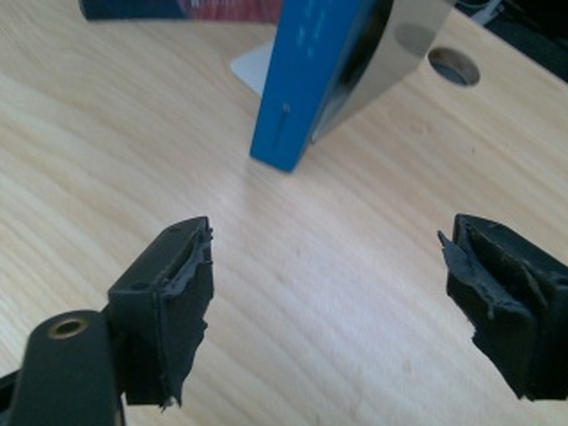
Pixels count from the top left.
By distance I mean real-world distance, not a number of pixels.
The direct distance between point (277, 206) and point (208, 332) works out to 78 millimeters.
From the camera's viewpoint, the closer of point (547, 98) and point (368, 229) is point (368, 229).
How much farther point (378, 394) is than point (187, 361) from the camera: 102 millimeters.
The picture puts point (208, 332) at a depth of 178 millimeters.
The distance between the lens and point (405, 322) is 200 millimeters.
